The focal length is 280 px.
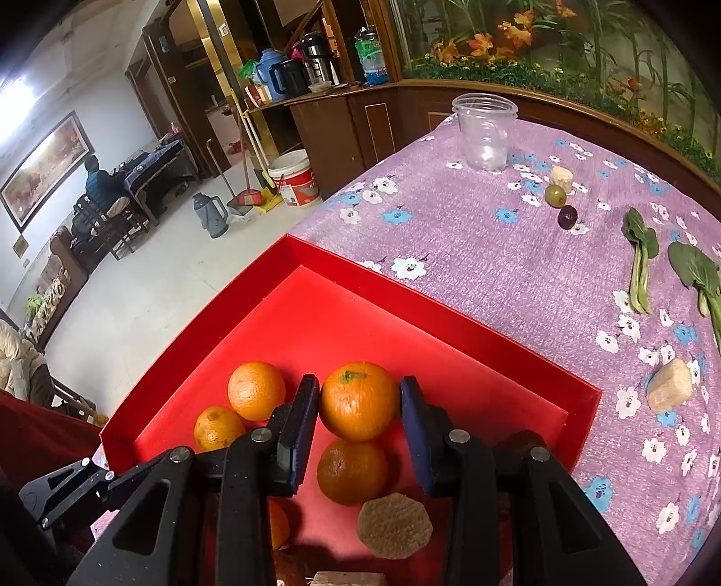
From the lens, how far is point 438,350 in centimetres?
15.8

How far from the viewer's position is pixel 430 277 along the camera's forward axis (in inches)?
7.69

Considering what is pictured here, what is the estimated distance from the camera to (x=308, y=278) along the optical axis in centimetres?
21.9

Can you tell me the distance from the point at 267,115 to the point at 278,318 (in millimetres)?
1929

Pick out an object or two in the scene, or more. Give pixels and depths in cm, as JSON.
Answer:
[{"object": "round orange tangerine", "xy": [359, 401], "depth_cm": 10.4}, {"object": "shallow red cardboard tray", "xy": [316, 259], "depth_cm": 20.3}]

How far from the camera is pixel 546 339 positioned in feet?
0.473

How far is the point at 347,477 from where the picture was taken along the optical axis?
0.339 ft

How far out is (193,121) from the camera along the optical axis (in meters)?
2.314

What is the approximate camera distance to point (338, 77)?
3.603 ft

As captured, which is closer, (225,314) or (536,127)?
(225,314)

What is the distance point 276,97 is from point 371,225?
1524 millimetres

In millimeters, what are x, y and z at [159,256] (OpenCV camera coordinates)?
(-1786, -496, 2018)

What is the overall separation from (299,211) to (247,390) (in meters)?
1.766

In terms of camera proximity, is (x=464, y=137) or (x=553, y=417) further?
(x=464, y=137)

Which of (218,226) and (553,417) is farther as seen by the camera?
(218,226)

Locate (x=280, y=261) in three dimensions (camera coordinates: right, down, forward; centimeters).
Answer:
(-6.1, -4.0, 21.4)

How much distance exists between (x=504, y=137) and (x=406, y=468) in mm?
324

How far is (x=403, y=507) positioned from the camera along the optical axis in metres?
0.094
